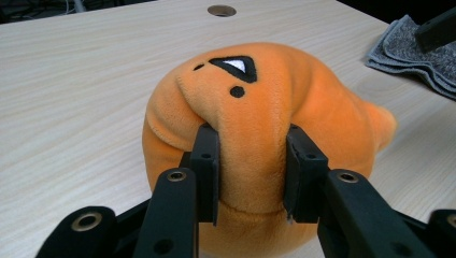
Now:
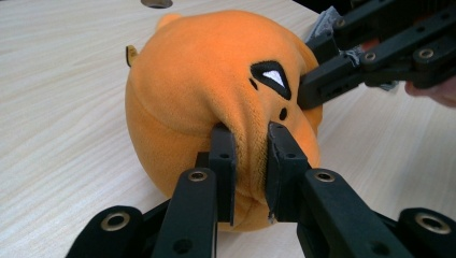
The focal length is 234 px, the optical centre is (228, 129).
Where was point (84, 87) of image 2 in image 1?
[151, 80]
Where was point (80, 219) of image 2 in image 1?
[134, 192]
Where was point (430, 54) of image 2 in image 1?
out of view
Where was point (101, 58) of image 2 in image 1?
[168, 56]
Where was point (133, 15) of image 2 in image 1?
[200, 22]
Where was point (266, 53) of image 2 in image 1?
moved
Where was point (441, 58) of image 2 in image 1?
out of view
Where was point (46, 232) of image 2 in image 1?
[106, 198]
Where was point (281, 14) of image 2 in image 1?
[345, 24]
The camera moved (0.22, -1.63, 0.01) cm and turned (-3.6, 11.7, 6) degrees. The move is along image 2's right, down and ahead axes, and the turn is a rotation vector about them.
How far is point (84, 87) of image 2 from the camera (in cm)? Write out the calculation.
Match in image 1: (151, 80)
Lens distortion: small
Corrected for the turn = (151, 80) rotated by (3.6, -11.7, -6) degrees = (85, 71)
Parallax in y = 71 - 87 = -16 px
Pixels from centre = 71 - 129 = -58 px
Depth = (focal length * move down - pixels from centre * move ahead) / parallax = (234 * (-1.63) - (-58) * 0.01) / (-16) = (-381.42 - (-0.58)) / (-16) = -380.84 / (-16) = 23.8 cm
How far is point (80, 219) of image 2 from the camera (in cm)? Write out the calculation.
Match in image 1: (134, 192)
Lens distortion: small
Corrected for the turn = (134, 192) rotated by (3.6, -11.7, -6) degrees = (82, 195)
Parallax in y = 195 - 219 = -24 px
Pixels from centre = 195 - 129 = 66 px
Depth = (focal length * move down - pixels from centre * move ahead) / parallax = (234 * (-1.63) - 66 * 0.01) / (-24) = (-381.42 - 0.66) / (-24) = -382.08 / (-24) = 15.9 cm
